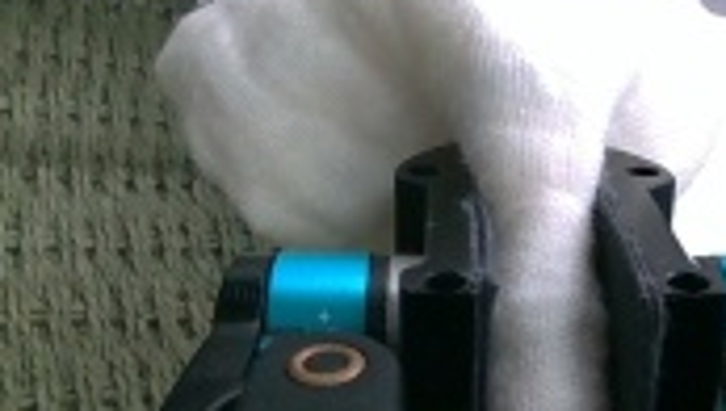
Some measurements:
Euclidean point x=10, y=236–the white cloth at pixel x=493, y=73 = 20 cm.
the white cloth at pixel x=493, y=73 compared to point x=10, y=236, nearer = The white cloth at pixel x=493, y=73.
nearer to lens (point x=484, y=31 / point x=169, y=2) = Point x=484, y=31.
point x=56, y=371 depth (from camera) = 25 cm.
